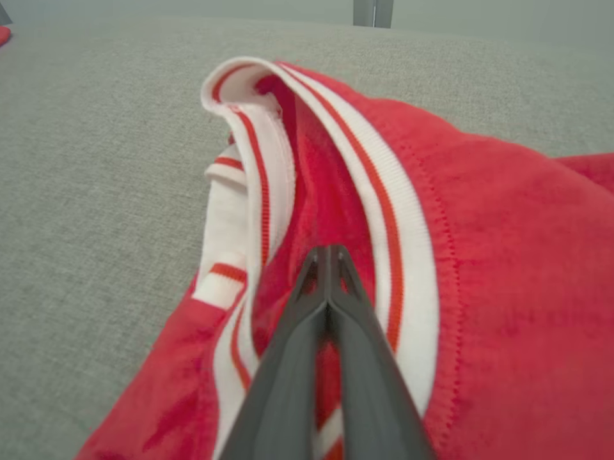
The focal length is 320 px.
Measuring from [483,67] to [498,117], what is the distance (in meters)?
0.071

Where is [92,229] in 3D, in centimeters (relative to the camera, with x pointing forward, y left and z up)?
(13.8, 9.3, 0.0)

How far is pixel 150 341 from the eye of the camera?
0.349 ft

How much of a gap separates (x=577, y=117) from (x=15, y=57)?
45.6 centimetres

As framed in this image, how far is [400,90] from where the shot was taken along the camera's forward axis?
0.193m

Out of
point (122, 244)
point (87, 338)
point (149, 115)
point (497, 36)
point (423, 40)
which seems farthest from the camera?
point (497, 36)

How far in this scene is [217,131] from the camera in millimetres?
174

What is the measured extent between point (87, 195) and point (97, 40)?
0.237 m

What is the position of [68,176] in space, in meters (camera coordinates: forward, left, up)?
(0.160, 0.121, 0.027)

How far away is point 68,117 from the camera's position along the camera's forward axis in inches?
7.76

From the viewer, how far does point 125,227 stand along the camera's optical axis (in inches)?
5.38

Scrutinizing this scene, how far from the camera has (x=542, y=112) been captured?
0.570ft

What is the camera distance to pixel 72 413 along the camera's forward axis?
0.317 ft

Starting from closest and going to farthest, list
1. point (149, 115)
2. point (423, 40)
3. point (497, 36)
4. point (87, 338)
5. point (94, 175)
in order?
point (87, 338) → point (94, 175) → point (149, 115) → point (423, 40) → point (497, 36)

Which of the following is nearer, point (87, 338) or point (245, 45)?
point (87, 338)

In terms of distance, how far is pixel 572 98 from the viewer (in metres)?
0.184

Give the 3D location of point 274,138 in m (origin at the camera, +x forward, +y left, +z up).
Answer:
(0.113, 0.012, 0.033)

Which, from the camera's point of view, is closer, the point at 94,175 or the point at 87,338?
the point at 87,338

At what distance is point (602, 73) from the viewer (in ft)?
0.682

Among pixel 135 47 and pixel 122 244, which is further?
pixel 135 47

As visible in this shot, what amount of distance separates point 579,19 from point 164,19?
2.015ft

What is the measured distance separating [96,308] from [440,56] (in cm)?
26.3

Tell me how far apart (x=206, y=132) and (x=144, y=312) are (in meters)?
0.103
